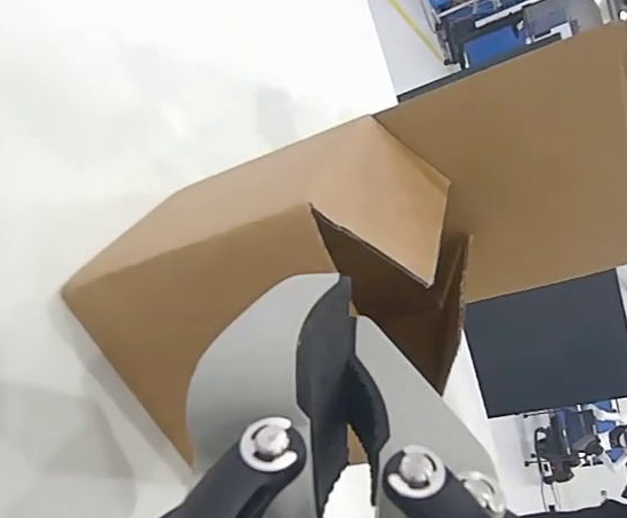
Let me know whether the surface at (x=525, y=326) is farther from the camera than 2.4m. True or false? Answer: False
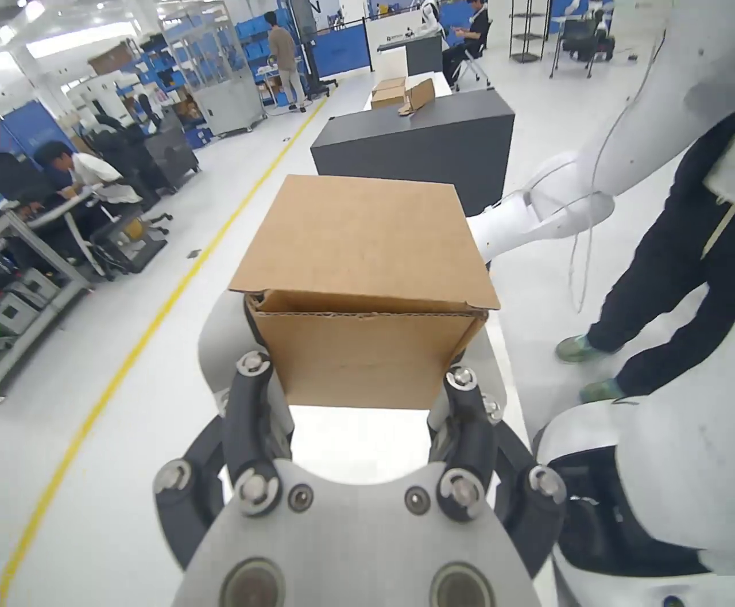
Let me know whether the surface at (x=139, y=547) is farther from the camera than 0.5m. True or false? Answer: True
